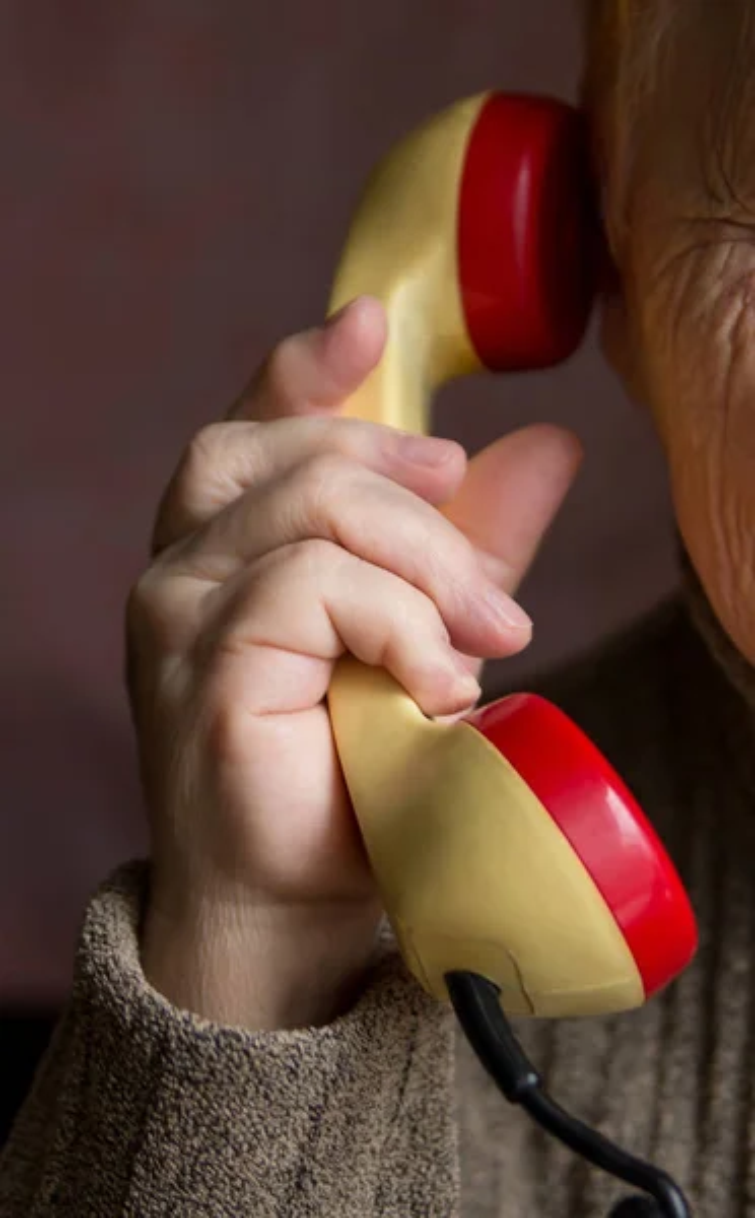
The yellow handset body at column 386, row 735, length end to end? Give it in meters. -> 0.205 meters.
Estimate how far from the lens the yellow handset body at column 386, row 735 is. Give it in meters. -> 0.633 meters.
